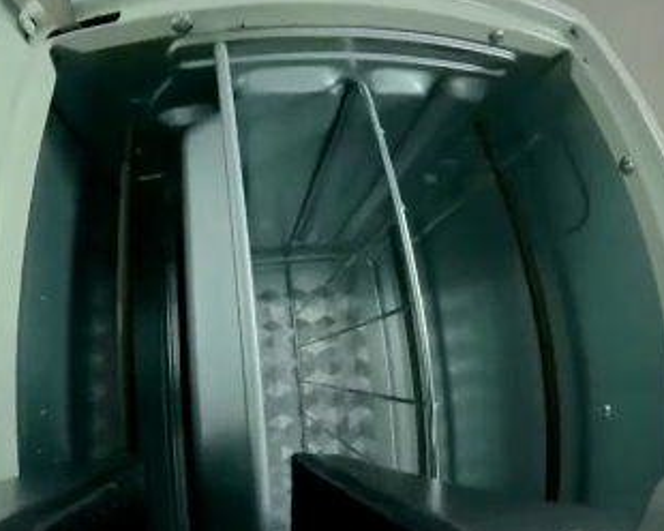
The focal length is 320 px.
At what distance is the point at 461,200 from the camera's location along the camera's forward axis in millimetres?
251

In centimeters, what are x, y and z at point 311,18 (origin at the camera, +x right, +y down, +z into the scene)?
(-0.1, -8.5, 10.1)

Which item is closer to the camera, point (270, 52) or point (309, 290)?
point (270, 52)

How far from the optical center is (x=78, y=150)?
114mm

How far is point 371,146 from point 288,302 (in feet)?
0.588

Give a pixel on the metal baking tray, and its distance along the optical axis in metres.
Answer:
(225, 461), 0.073 metres

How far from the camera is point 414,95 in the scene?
14.7 cm

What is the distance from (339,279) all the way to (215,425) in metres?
0.263

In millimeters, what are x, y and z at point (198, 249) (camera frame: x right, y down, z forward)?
(-37, -5, 86)

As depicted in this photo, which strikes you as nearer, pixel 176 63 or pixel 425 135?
pixel 176 63

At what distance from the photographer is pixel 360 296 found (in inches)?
13.26

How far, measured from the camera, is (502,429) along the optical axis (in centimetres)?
22.6

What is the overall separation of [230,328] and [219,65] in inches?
3.43

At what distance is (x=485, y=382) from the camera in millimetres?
242

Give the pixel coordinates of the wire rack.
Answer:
[397, 245]

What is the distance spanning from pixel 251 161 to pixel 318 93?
0.176ft

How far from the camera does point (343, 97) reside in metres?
0.139

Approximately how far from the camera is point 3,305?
50mm

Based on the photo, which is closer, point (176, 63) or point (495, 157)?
point (176, 63)
